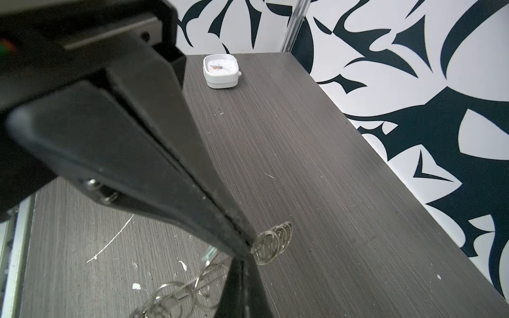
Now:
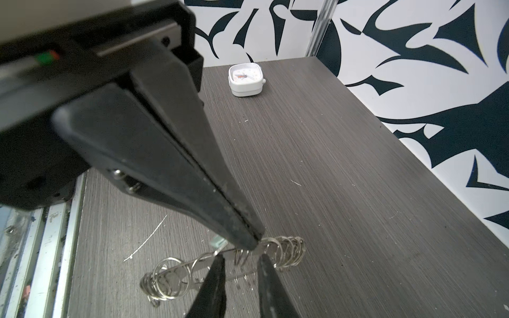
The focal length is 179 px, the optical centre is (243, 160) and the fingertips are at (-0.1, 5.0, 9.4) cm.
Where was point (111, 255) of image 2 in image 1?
[71, 257]
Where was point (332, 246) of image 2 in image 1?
[301, 234]
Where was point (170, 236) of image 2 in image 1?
[140, 233]
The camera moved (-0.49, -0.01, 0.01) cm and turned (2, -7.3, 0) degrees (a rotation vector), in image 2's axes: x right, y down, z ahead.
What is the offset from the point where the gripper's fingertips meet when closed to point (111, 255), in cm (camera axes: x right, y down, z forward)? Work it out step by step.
Same point in image 1: (71, 257)
Lens distortion: small
With the camera's turn undone = (71, 257) rotated by (-2, 7.3, 0) degrees = (108, 255)
Disparity in x = 108 - 111 = -3 px, too small to triangulate
Depth ~ 25.9 cm
Right of the camera ~ -19.1 cm
Down from the camera ~ 12.8 cm
From the fingertips = (right, down, depth) - fingertips = (-19.1, 12.8, 25.9) - (-0.1, 5.0, 9.4) = (-19.0, 7.8, 16.5) cm
Between the fingers? no
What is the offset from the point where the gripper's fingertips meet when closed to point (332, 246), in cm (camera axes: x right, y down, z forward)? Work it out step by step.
Same point in image 1: (301, 234)
Lens distortion: small
With the camera's turn undone = (301, 234) rotated by (-2, 7.3, 0) degrees = (329, 246)
Disparity in x = 329 - 332 = -3 px, too small to triangulate
Depth ~ 29.8 cm
Right of the camera ~ 14.9 cm
Down from the camera ~ 13.5 cm
From the fingertips = (right, down, depth) - fingertips = (14.9, 13.5, 29.8) - (-0.1, 5.0, 9.4) = (15.0, 8.5, 20.4) cm
Between the fingers? no
